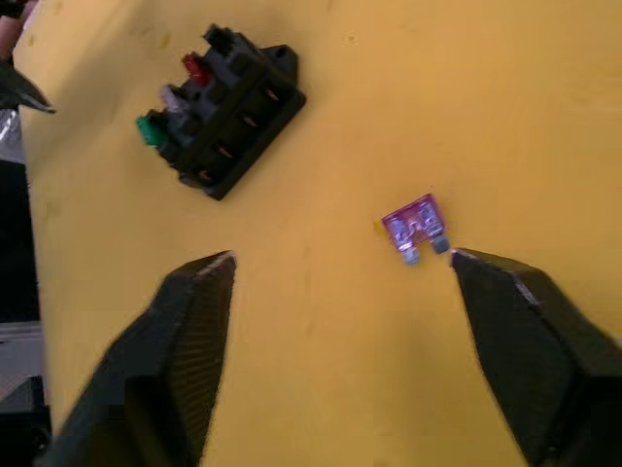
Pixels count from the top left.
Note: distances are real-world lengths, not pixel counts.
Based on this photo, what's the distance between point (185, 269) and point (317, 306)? 6.6 cm
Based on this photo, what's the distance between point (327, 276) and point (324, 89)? 7.9 cm
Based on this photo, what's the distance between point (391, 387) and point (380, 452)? 1.8 cm
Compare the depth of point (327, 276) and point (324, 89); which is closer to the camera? point (327, 276)
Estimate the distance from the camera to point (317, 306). 13.9 cm
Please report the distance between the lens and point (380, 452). 10.6 cm
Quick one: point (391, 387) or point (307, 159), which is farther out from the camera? point (307, 159)
